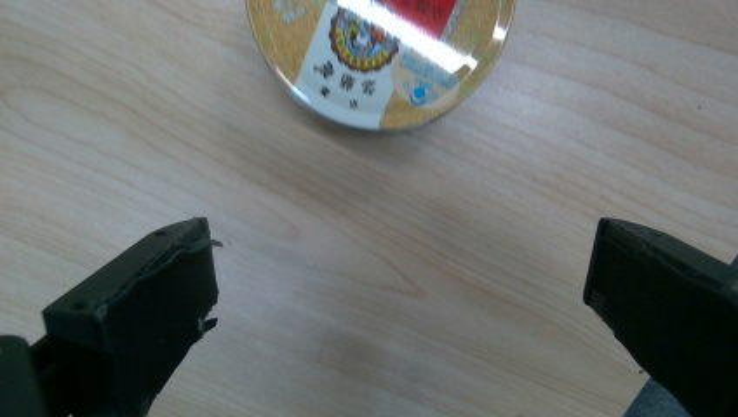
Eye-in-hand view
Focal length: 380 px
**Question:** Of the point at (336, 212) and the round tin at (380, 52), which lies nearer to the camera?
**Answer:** round tin at (380, 52)

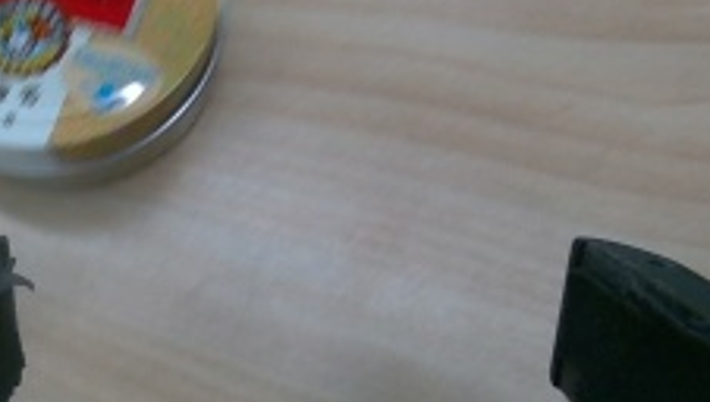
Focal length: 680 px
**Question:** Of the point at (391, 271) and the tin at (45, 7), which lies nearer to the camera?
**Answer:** tin at (45, 7)

